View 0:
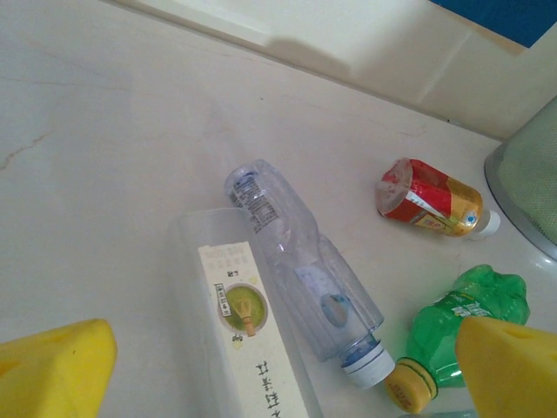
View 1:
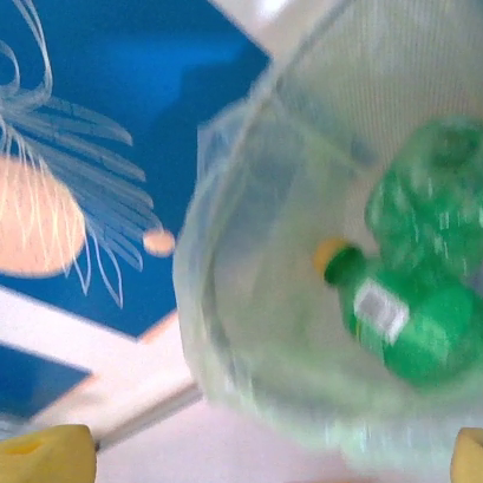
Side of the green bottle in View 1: right.
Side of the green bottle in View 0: right.
